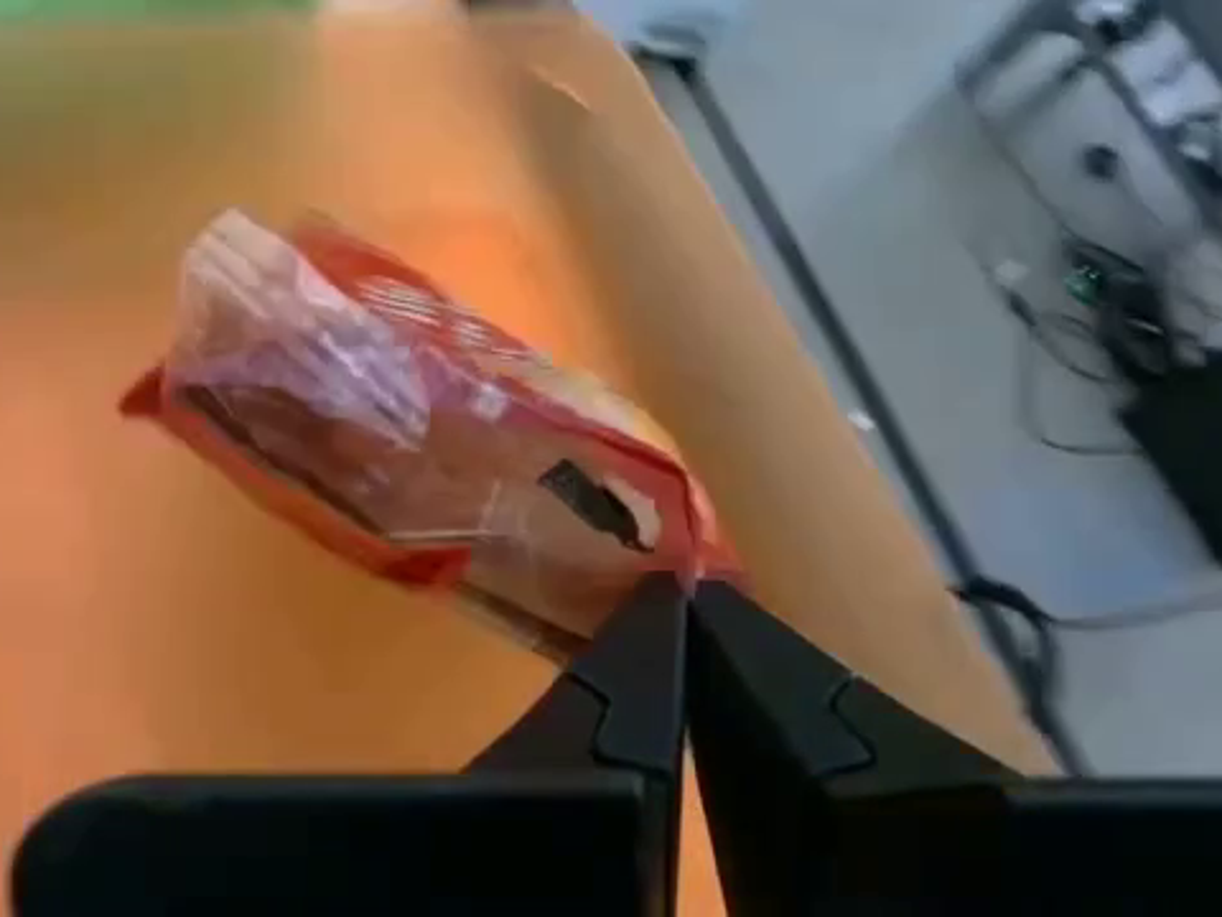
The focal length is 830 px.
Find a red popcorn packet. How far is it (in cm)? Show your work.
Pixel: (449, 457)
Endpoints: (358, 564), (500, 331)
Size in the image = √((500 - 358)² + (564 - 331)²) = 273 px
Physical size ≈ 3.8 cm
Depth = focal length · physical size / size in the image = 830 · 3.8 / 273 = 11.6 cm
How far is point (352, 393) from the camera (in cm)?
11.0
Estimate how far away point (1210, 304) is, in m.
2.19
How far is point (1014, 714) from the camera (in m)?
0.19
